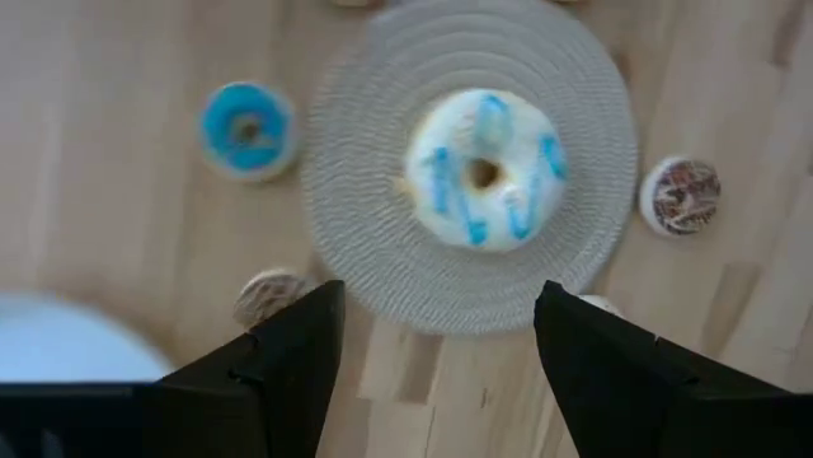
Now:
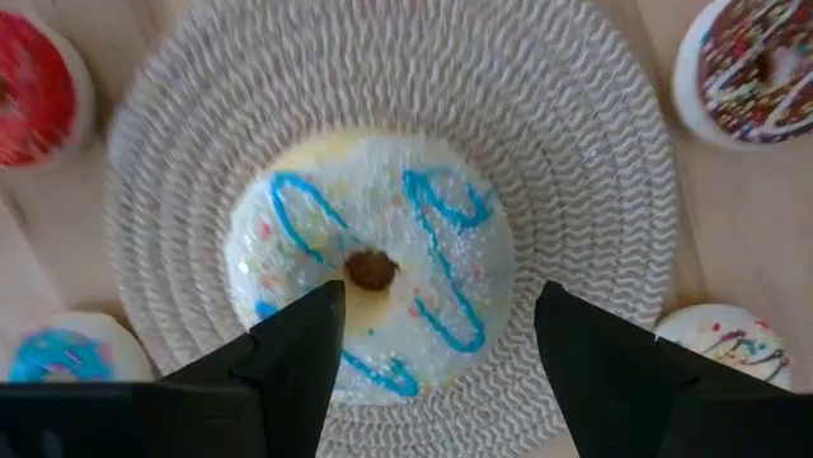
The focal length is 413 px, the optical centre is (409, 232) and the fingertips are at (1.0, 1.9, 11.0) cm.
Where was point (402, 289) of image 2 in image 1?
[508, 186]
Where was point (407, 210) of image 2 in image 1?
[536, 150]
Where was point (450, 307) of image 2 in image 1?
[523, 208]
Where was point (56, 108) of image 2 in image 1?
out of view
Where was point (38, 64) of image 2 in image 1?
out of view
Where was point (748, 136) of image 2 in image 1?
[666, 221]
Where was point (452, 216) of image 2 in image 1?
[552, 166]
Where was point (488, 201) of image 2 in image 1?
[565, 171]
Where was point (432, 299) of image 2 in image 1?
[517, 200]
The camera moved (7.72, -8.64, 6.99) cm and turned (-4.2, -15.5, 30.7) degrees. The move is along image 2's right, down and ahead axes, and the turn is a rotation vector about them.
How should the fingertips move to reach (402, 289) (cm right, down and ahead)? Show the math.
In image 1: (508, 186)
Lens distortion: small
With the camera's turn undone = (508, 186) rotated by (4.2, 15.5, -30.7) degrees = (582, 69)
Parallax in y = 69 - 289 = -220 px
Pixels from centre = 69 - 232 = -163 px
Depth = (focal length * move down - pixels from centre * move ahead) / parallax = (413 * (-8.64) - (-163) * 6.99) / (-220) = (-3568.32 - (-1139.37)) / (-220) = -2428.95 / (-220) = 11.0 cm
Right of the camera = (x - centre x) * depth / focal length = (402 - 409) * 11.0 / 413 = -0.2 cm
Down from the camera = (y - centre y) * depth / focal length = (289 - 232) * 11.0 / 413 = 1.5 cm
From the fingertips = (right, down, depth) - fingertips = (-0.2, 1.5, 11.0) - (1.0, 1.9, 11.0) = (-1.2, -0.4, 0.0) cm
Between the fingers? yes
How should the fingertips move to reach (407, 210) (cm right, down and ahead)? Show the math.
In image 1: (536, 150)
Lens distortion: small
With the camera's turn undone = (536, 150) rotated by (4.2, 15.5, -30.7) degrees = (591, 15)
Parallax in y = 15 - 210 = -195 px
Pixels from centre = 15 - 232 = -217 px
Depth = (focal length * move down - pixels from centre * move ahead) / parallax = (413 * (-8.64) - (-217) * 6.99) / (-195) = (-3568.32 - (-1516.83)) / (-195) = -2051.49 / (-195) = 10.5 cm
Right of the camera = (x - centre x) * depth / focal length = (407 - 409) * 10.5 / 413 = -0.1 cm
Down from the camera = (y - centre y) * depth / focal length = (210 - 232) * 10.5 / 413 = -0.6 cm
From the fingertips = (right, down, depth) - fingertips = (-0.1, -0.6, 10.5) - (1.0, 1.9, 11.0) = (-1.1, -2.5, -0.5) cm
Between the fingers? no
